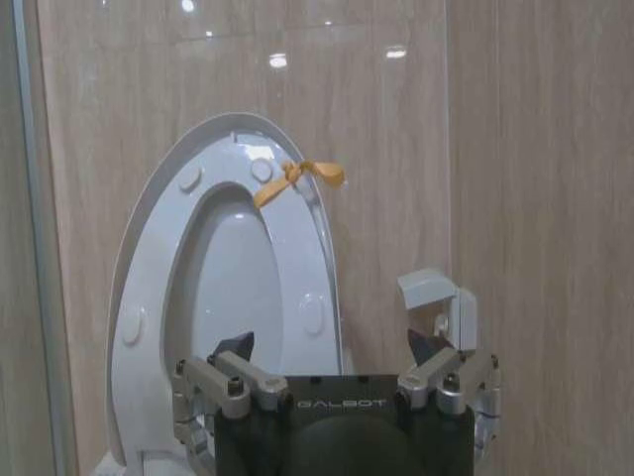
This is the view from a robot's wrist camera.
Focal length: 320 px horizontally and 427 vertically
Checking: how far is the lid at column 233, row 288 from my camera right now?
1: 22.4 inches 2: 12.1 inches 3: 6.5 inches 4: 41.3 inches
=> 1: 22.4 inches
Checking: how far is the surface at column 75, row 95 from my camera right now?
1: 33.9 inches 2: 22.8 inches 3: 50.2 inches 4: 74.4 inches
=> 1: 33.9 inches
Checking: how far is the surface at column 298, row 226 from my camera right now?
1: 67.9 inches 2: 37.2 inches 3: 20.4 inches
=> 3: 20.4 inches
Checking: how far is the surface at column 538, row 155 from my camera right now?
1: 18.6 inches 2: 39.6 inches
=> 1: 18.6 inches
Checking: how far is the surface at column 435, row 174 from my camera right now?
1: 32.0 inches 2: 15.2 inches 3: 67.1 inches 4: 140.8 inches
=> 1: 32.0 inches
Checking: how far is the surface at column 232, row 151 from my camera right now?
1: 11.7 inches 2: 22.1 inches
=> 2: 22.1 inches
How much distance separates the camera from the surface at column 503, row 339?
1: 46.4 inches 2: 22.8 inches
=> 2: 22.8 inches
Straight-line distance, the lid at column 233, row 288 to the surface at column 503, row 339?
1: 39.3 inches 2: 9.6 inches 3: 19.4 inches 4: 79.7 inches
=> 3: 19.4 inches
